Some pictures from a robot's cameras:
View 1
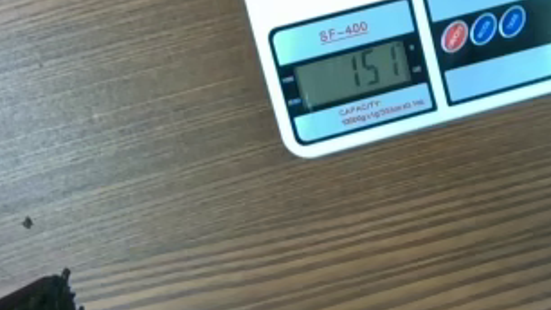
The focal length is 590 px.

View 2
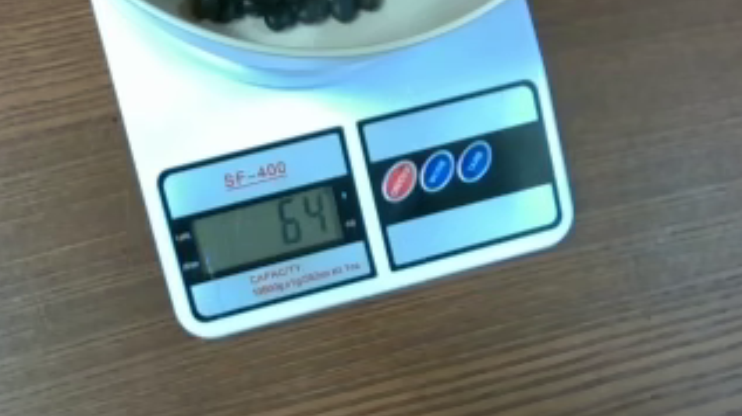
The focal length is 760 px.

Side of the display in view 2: left.
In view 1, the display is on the right.
